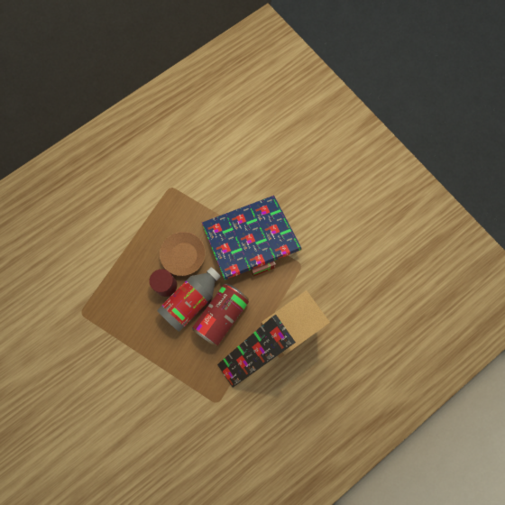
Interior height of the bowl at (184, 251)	0.02m
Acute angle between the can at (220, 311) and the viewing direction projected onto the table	35 degrees
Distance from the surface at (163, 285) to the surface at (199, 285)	0.08m
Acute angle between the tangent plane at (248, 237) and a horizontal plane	17 degrees
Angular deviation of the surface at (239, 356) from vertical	31 degrees
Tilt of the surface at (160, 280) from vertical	90 degrees
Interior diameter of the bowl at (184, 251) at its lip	0.10m
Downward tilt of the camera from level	75 degrees
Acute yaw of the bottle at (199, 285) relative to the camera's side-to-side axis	47 degrees
